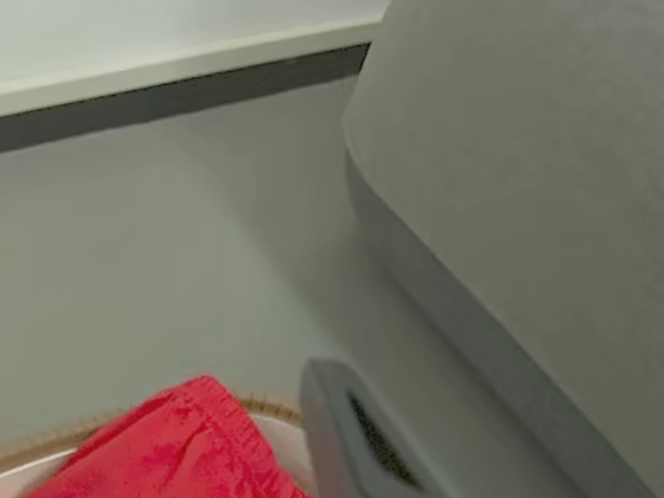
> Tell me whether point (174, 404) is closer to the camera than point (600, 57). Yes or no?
Yes
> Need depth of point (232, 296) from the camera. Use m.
0.652m
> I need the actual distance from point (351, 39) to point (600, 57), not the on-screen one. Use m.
0.445m
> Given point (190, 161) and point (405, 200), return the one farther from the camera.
Point (190, 161)
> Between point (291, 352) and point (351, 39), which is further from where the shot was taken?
Point (351, 39)
